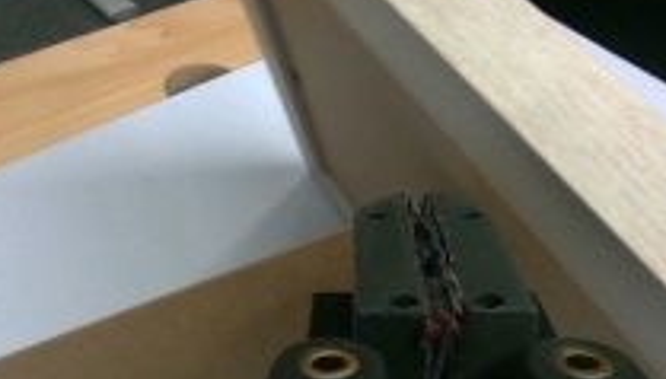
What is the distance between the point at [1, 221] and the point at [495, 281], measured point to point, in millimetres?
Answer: Roughly 279 millimetres
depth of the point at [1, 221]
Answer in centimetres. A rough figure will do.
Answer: Roughly 31 centimetres
